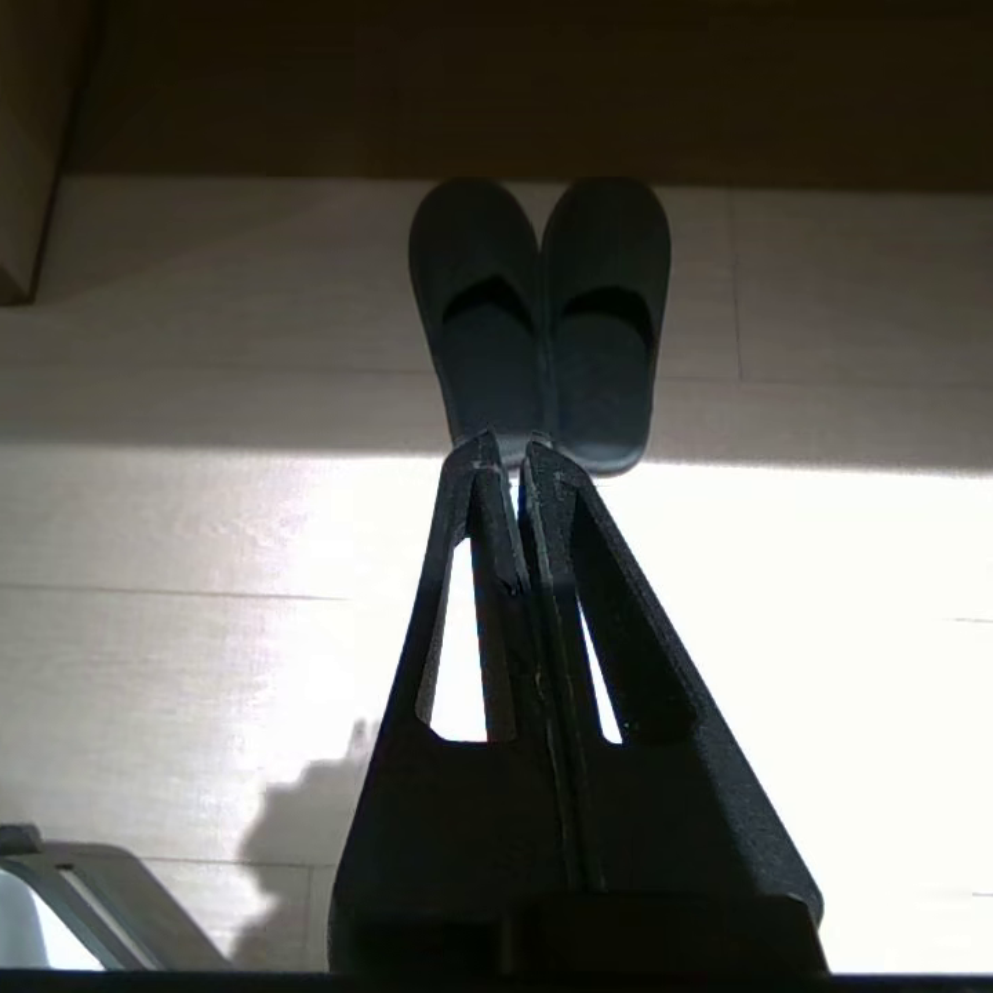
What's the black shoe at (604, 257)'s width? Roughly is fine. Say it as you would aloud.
ninety-two millimetres
